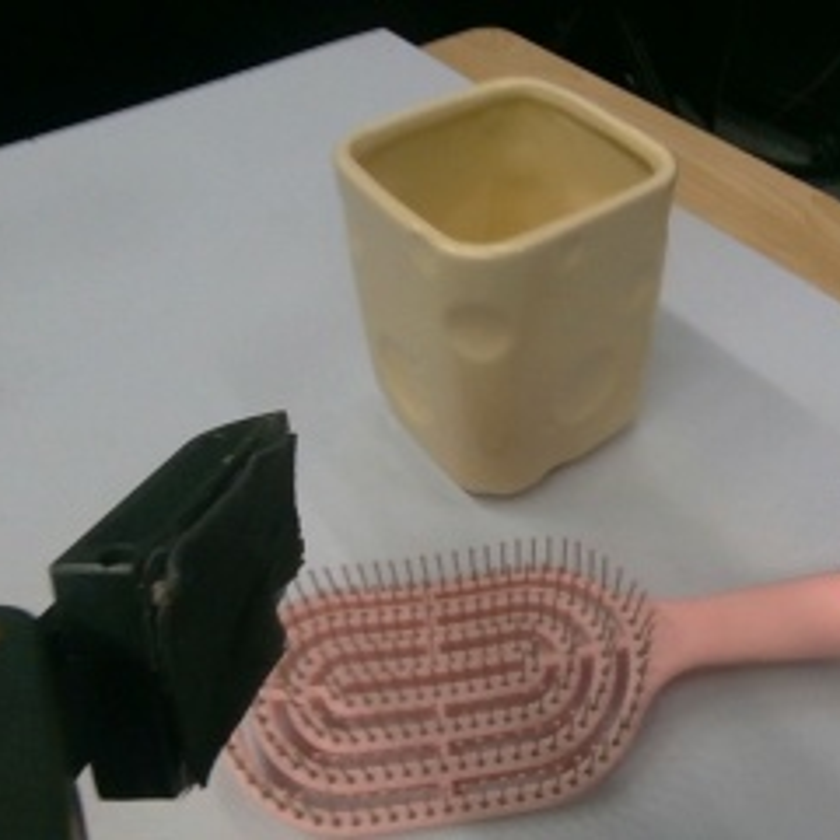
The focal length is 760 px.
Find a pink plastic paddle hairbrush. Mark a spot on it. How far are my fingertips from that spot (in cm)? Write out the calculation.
Where the fingertips would meet: pixel (559, 463), depth: about 11.2 cm
Pink plastic paddle hairbrush: pixel (477, 666), depth: about 21.7 cm
Forward = object depth - fingertip depth = 21.7 - 11.2 = 10.5 cm
Right of the fingertips: about -1.5 cm
Down from the fingertips: about 6.4 cm
Straight-line distance = sqrt(forward^2 + right^2 + down^2) = sqrt(10.5^2 + (-1.5)^2 + 6.4^2) = 12.4 cm
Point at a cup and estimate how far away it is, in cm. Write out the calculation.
Position in the image: (502, 183)
Opposite edges: (487, 86), (563, 464)
Size in pixels = sqrt((563 - 487)^2 + (464 - 86)^2) = 386 px
True size: about 12.7 cm
Distance = focal length * true size / size in pixels = 760 * 12.7 / 386 = 25.0 cm
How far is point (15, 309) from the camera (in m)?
0.35
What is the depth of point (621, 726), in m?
0.20
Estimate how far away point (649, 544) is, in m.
0.26
